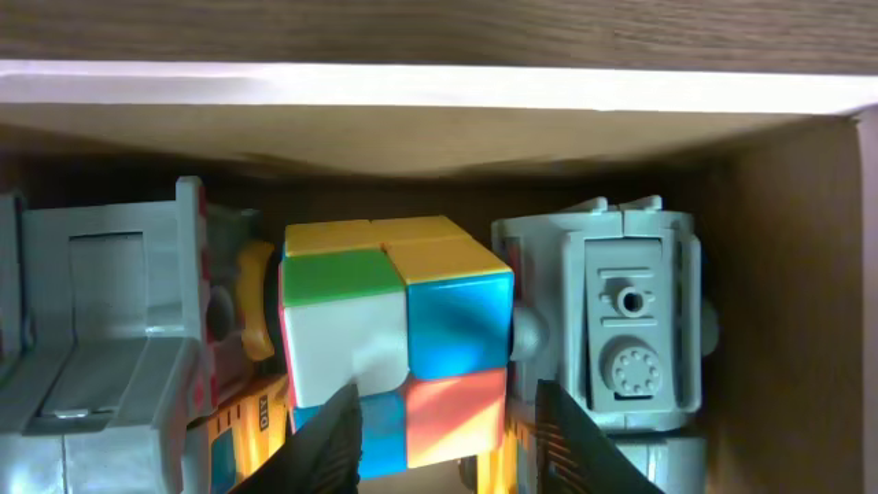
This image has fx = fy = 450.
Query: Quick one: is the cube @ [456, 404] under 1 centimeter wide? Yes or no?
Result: No.
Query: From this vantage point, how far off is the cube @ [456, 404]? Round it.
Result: 11 centimeters.
